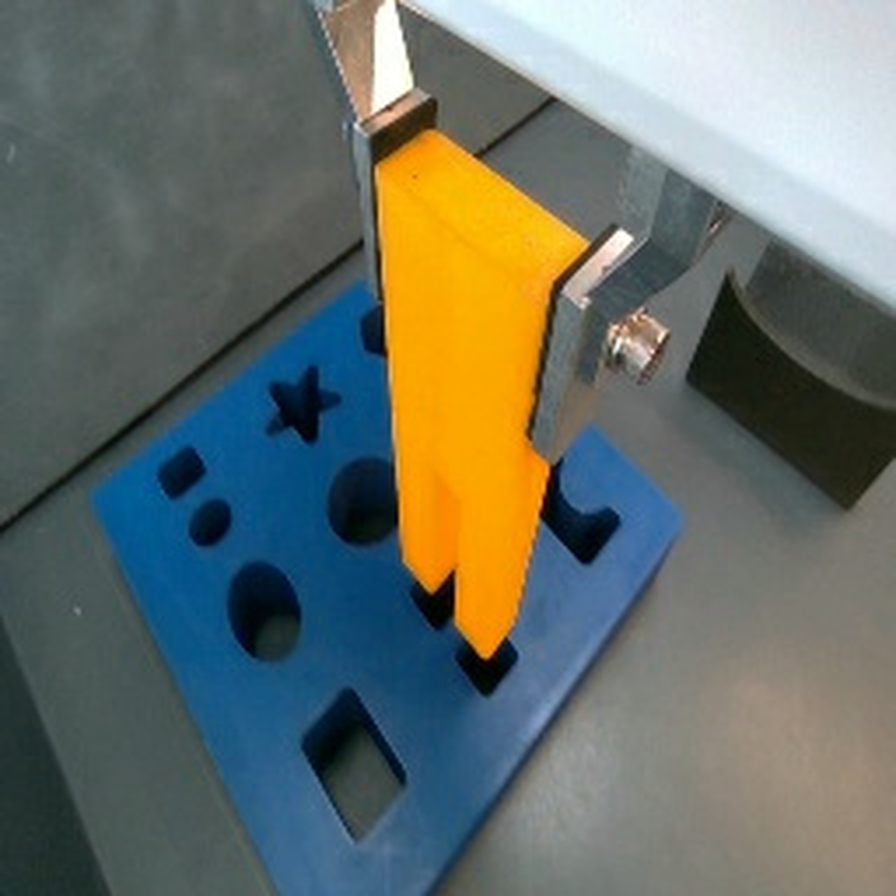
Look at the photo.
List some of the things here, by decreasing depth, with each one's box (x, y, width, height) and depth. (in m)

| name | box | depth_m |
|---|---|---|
| black curved block | [686, 276, 210, 232] | 0.328 |
| blue board with holes | [94, 287, 585, 605] | 0.283 |

